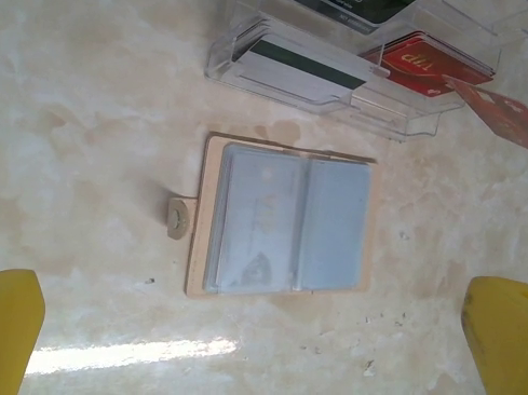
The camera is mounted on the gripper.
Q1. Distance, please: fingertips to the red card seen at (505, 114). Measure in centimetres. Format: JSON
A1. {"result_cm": 20.7}

